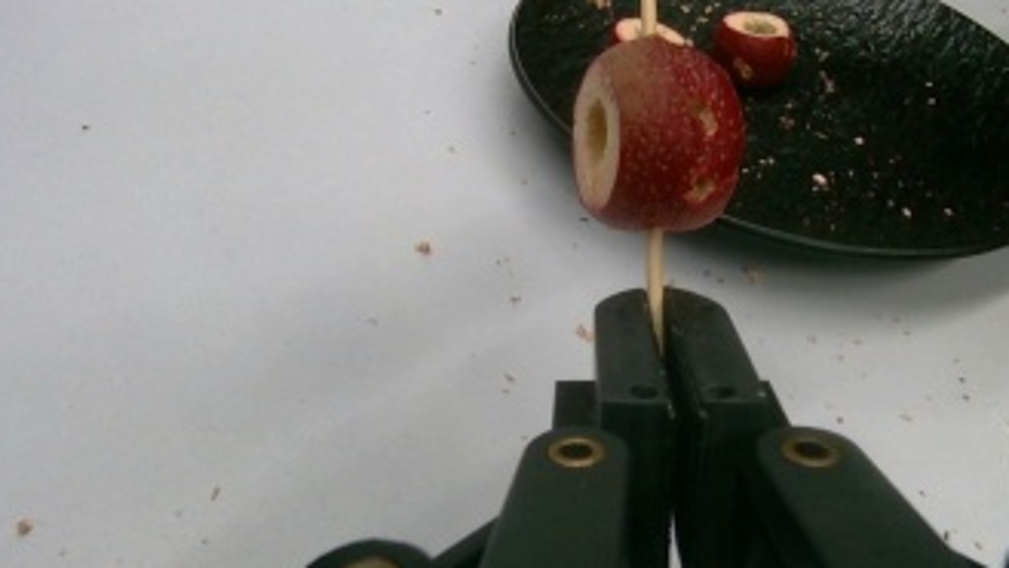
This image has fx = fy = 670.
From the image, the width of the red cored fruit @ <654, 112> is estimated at 0.9 inches.
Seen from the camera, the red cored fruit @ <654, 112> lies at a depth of 3.1 inches.
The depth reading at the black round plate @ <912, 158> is 9.3 inches.
